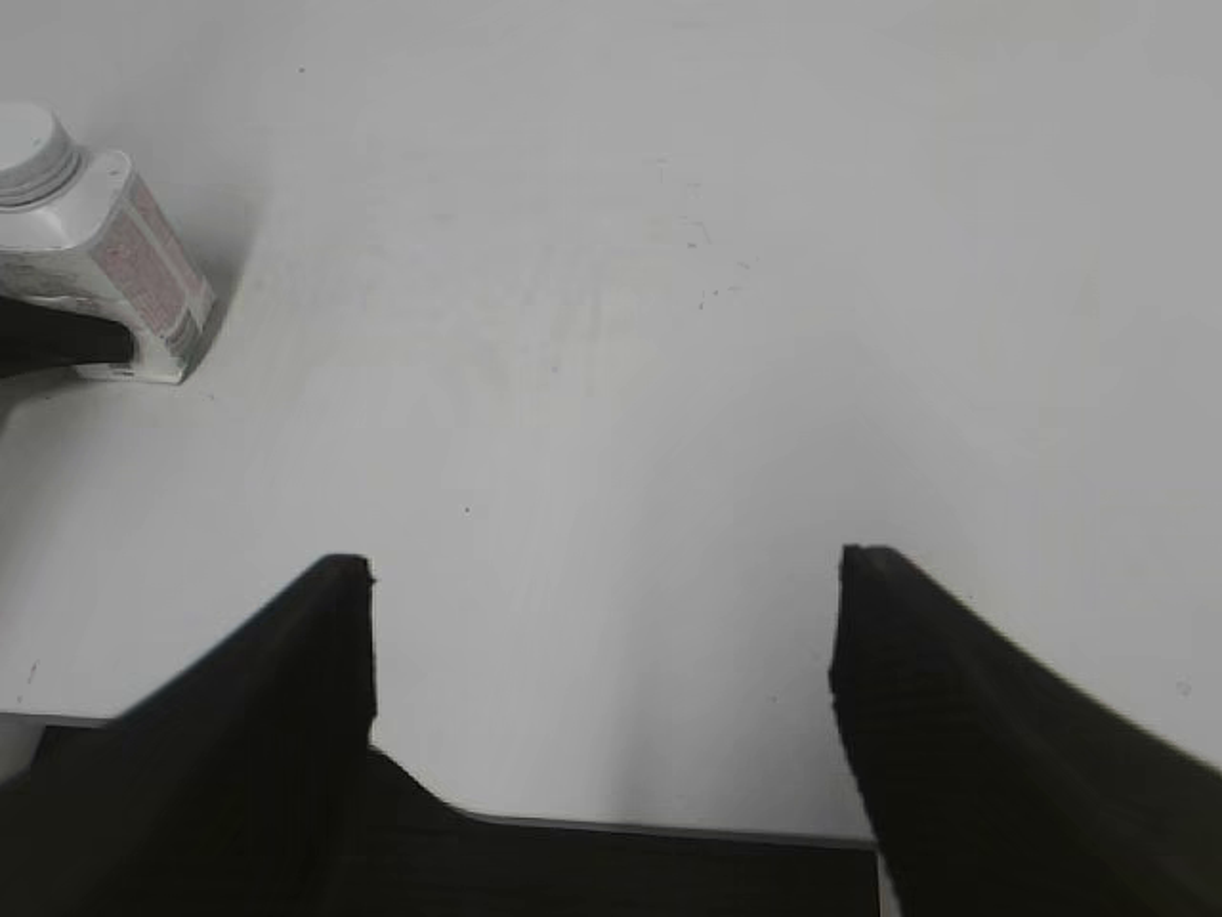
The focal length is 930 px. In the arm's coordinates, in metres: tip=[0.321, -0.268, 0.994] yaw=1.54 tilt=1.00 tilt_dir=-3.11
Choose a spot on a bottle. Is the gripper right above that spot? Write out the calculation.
Bottle: pixel (90, 247)
Going straight down, the gripper lands at: (655, 870)
Gap right in the image ≈ -0.213 m
Gap up in the image ≈ 0.221 m
Image right, in the arm's axes = (cos(yaw), sin(yaw)) = (cos(1.54), sin(1.54)) = (0.031, 1.000)
Image up, in the arm's axes = (-sin(yaw), cos(yaw)) = (-1.000, 0.031)
Move = gap right · image right + gap up · image up = -0.213 · (0.031, 1.000) + 0.221 · (-1.000, 0.031) = (-0.228, -0.206) m
Target = tip + move = (0.321, -0.268) + (-0.228, -0.206) = (0.093, -0.474) m
Length of the move = √((-0.228)² + (-0.206)²) = 0.307 m
Lined up (within 0.02 m)? 0.307 ≥ 0.02, so no
